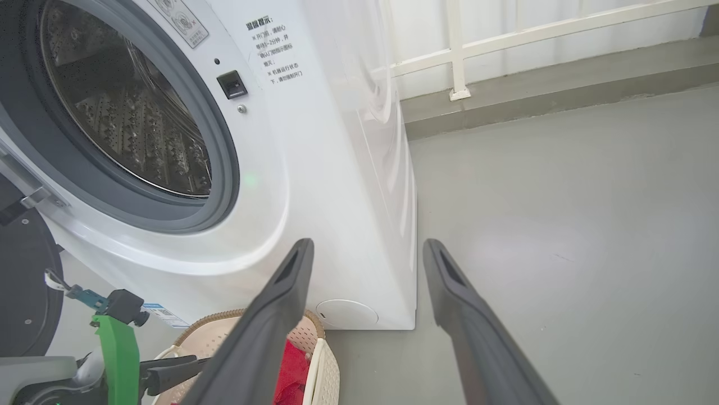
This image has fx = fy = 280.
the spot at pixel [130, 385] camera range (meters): 0.234
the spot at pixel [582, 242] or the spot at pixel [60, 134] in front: spot at pixel [60, 134]
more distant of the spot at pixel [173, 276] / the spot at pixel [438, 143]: spot at pixel [438, 143]
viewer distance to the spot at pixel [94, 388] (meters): 0.229
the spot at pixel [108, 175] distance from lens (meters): 0.426
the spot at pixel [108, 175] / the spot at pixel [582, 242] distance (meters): 0.828
